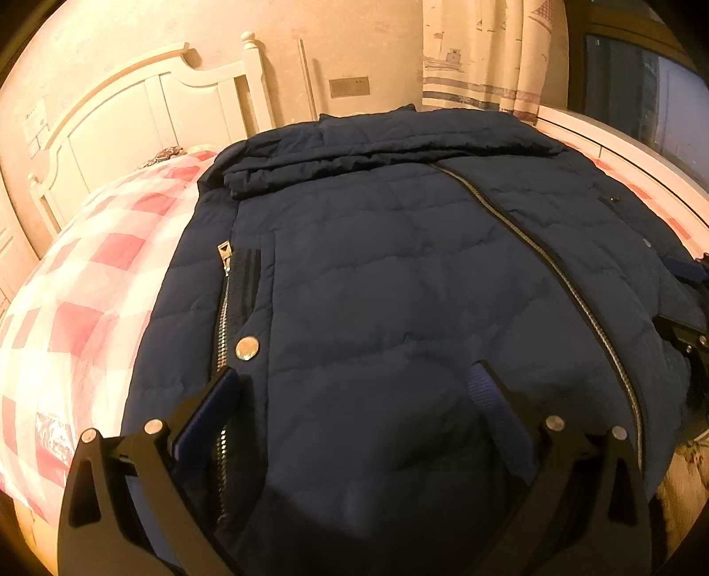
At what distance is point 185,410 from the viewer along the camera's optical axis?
0.240 feet

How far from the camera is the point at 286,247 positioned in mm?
175

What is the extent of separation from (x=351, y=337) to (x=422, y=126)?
0.28 metres

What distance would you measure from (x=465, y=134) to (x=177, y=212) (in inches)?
14.65

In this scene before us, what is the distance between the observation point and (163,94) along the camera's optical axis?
2.349 feet

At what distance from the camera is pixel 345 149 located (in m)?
0.26

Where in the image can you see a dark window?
(643, 102)

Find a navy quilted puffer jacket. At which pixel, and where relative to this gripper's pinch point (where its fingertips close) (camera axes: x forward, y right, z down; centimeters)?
(399, 275), offset (1.1, 2.4, -4.4)

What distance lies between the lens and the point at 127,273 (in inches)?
8.22

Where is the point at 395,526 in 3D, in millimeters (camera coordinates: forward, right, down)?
(65, 14, 77)

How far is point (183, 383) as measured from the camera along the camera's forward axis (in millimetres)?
112

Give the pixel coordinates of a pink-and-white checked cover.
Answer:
(80, 284)

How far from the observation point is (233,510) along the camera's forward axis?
71mm

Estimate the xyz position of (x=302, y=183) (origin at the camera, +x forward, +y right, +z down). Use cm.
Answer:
(24.6, -4.9, -10.4)

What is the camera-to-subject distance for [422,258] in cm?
14.9

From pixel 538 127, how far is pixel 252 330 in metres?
0.83

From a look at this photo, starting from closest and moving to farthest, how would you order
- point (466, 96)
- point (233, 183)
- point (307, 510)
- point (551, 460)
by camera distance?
point (551, 460)
point (307, 510)
point (233, 183)
point (466, 96)

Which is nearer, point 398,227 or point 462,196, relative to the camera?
point 398,227

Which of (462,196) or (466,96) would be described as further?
(466,96)

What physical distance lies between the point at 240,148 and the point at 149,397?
0.865ft
